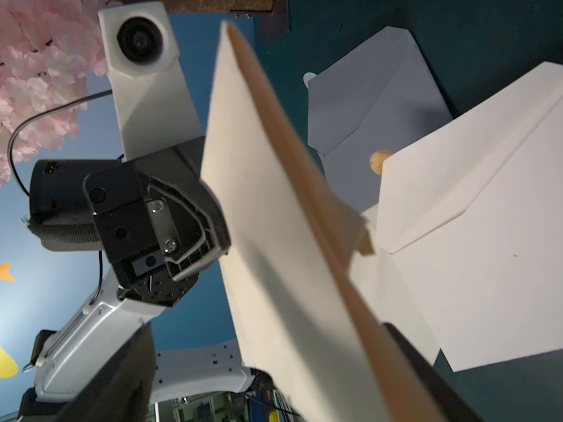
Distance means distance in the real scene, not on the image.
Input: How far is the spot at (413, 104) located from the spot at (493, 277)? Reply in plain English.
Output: The estimated distance from the spot at (493, 277) to the spot at (413, 104) is 14.3 cm.
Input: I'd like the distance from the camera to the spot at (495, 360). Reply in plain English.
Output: The depth of the spot at (495, 360) is 25.8 cm.
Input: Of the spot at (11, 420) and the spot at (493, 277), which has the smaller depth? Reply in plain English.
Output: Comparing the spot at (11, 420) and the spot at (493, 277), the smaller distance from the camera belongs to the spot at (493, 277).
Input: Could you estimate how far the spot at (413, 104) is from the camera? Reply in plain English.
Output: The distance from the camera to the spot at (413, 104) is 27.1 cm.
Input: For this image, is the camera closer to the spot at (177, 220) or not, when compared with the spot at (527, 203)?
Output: Yes.
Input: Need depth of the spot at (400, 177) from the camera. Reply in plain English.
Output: Relative to the camera, the spot at (400, 177) sits at a depth of 27.2 cm.
